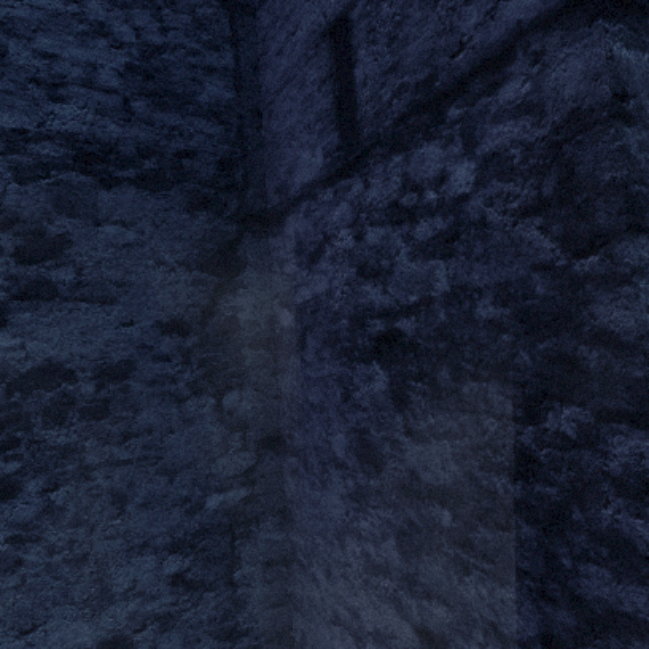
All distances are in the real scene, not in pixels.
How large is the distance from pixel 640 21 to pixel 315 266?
191cm

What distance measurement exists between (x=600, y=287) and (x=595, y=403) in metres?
0.34

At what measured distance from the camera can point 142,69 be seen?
3304 millimetres

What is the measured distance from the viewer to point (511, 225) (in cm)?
174

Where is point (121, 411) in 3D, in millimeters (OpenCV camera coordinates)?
(-1212, 514, 3096)

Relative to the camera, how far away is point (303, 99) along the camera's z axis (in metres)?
3.09

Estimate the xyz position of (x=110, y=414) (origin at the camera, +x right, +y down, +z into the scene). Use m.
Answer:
(-1.27, 0.53, 3.06)

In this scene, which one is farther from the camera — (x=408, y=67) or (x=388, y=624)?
(x=388, y=624)

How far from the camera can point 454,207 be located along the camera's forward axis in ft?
6.49

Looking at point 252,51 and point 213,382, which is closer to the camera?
point 213,382

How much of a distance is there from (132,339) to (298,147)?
62.1 inches

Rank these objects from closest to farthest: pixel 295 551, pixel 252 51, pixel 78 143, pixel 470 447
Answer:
pixel 470 447 < pixel 78 143 < pixel 295 551 < pixel 252 51

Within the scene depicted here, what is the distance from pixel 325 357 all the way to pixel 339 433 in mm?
437

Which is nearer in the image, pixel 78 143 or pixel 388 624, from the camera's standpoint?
pixel 388 624

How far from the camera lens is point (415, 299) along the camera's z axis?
221 cm

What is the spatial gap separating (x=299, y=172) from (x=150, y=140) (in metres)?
1.02

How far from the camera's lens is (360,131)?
255cm

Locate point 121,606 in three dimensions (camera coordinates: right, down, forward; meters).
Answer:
(-1.16, 1.62, 3.02)

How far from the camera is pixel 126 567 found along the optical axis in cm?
304

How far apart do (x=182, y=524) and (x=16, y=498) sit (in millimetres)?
923

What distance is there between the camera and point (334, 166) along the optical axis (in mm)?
2782

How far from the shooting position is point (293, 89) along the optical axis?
3.21 m

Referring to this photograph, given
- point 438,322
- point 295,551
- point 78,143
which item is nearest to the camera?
point 438,322
